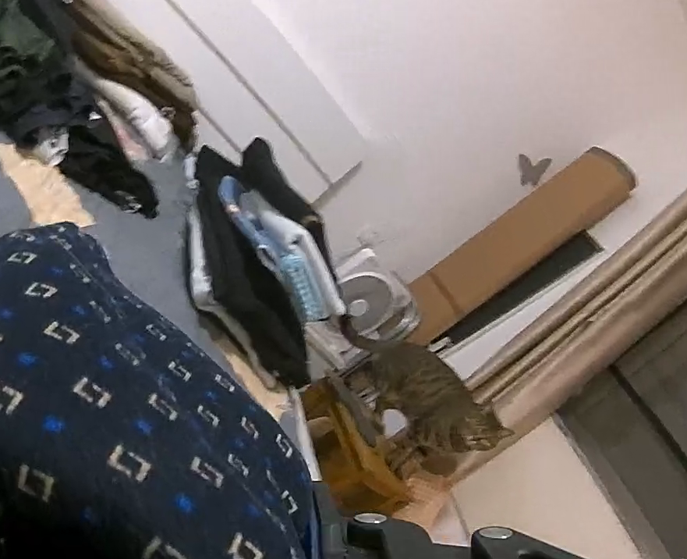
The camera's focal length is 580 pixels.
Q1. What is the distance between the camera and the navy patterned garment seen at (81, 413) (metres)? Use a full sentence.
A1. The navy patterned garment seen at (81, 413) sits 0.07 meters from the camera.

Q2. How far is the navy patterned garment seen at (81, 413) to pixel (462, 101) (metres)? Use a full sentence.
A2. A string stretched from the navy patterned garment seen at (81, 413) to pixel (462, 101) would measure 2.17 meters.

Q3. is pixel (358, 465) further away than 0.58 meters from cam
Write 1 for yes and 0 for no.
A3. 1

